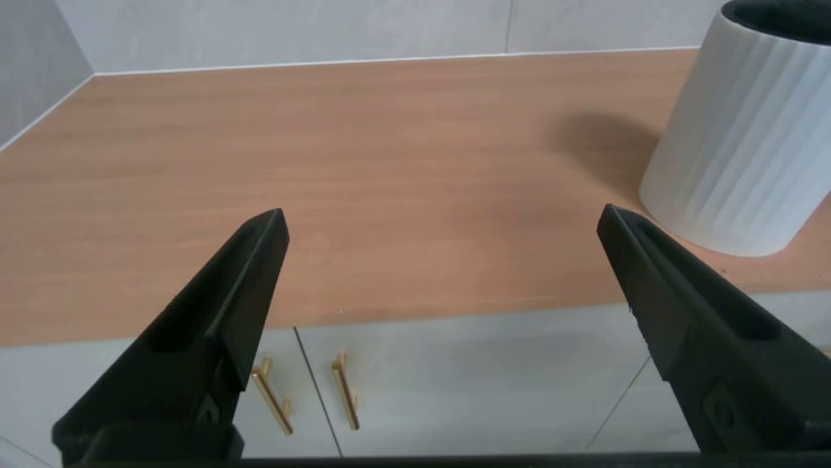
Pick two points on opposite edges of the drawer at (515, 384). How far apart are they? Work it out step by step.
True size ~ 38.2 cm
Edge pixels: (322, 399), (634, 376)
Size in the image = sqrt((634 - 322)**2 + (399 - 376)**2) = 313 px
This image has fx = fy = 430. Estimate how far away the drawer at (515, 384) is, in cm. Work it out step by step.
Distance from the camera = focal length * true size / size in the image = 430 * 38.2 / 313 = 52.5 cm
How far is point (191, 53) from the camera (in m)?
0.788
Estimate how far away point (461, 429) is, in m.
0.606
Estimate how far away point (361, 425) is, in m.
0.559
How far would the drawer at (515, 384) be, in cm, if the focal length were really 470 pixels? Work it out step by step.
Distance from the camera = focal length * true size / size in the image = 470 * 38.2 / 313 = 57.4 cm
